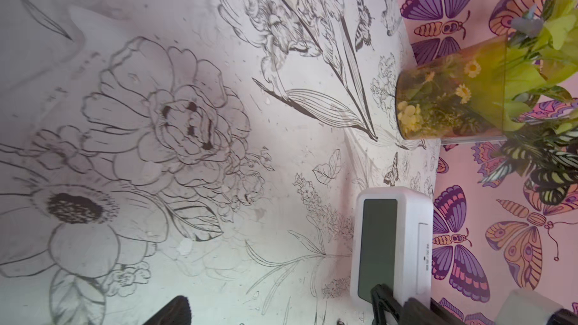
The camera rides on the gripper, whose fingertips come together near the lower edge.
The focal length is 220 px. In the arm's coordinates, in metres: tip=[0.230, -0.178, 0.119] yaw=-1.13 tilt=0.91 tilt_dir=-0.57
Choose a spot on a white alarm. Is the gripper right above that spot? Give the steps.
White alarm: at (393, 225)
Where the gripper would land: (194, 253)
Error right in the image ≈ 0.168 m
Error up in the image ≈ 0.007 m
Image right, in the arm's axes = (cos(yaw), sin(yaw)) = (cos(-1.13), sin(-1.13)) = (0.427, -0.904)
Image up, in the arm's axes = (-sin(yaw), cos(yaw)) = (0.904, 0.427)
Move = error right · image right + error up · image up = 0.168 · (0.427, -0.904) + 0.007 · (0.904, 0.427) = (0.078, -0.149) m
New position = tip + move = (0.230, -0.178) + (0.078, -0.149) = (0.308, -0.327) m
Distance to move = √(0.078² + (-0.149)²) = 0.168 m
Lined up (within 0.02 m)? 0.168 ≥ 0.02, so no
